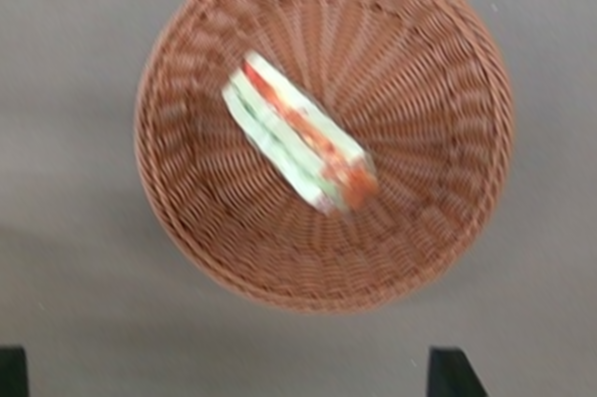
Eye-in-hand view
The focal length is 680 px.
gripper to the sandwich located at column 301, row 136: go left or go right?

right

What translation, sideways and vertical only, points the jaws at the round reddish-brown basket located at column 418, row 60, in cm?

right 12.5 centimeters, up 5.1 centimeters

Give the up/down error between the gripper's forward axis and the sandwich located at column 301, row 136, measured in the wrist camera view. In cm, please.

up 0.2 centimeters

